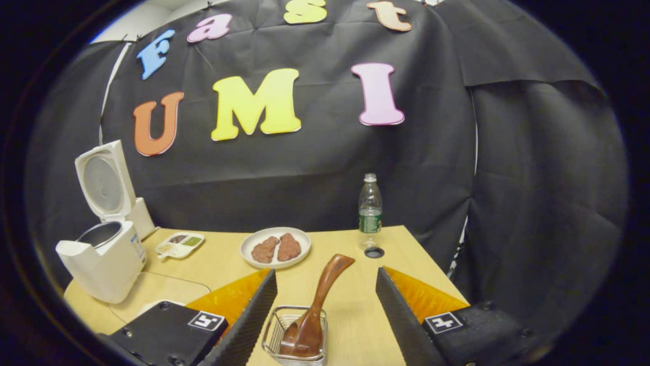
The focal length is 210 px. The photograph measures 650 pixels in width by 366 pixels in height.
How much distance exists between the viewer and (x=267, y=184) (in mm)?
768

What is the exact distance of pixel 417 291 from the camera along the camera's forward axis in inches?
3.92

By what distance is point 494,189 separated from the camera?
2.133ft

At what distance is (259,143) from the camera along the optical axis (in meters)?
0.744

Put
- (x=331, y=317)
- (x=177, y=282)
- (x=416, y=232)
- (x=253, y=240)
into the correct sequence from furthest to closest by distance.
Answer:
(x=416, y=232) > (x=253, y=240) > (x=177, y=282) > (x=331, y=317)

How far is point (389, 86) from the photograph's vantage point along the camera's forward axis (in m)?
0.718

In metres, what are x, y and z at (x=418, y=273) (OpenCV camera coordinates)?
(0.222, 0.239, 0.399)

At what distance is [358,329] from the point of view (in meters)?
0.258

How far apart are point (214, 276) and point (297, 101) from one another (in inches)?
28.52

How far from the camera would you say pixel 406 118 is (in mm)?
752

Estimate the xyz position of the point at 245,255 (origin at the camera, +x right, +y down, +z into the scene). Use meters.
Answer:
(-0.221, 0.225, 0.497)

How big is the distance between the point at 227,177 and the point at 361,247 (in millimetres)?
585

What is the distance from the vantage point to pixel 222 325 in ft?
0.195

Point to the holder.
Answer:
(295, 345)

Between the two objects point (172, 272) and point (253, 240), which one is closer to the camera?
point (172, 272)

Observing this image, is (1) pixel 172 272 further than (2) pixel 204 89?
No

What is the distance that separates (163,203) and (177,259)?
434mm

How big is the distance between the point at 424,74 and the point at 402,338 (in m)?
1.007
